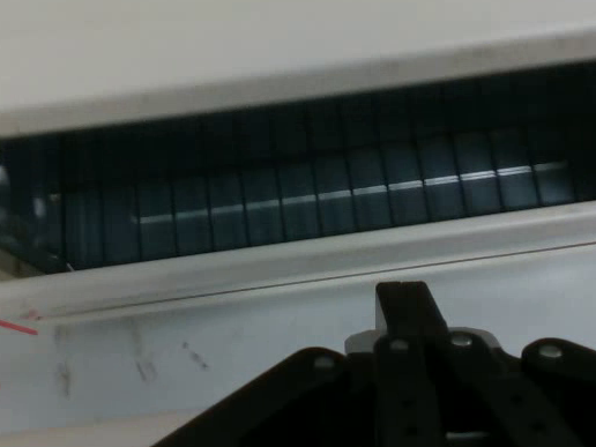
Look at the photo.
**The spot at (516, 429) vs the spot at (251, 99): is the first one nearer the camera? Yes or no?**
yes

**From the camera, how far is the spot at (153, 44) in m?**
Roughly 0.198 m from the viewpoint.

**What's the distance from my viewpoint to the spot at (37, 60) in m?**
It's 0.199 m away.

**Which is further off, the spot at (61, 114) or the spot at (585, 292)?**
That's the spot at (585, 292).

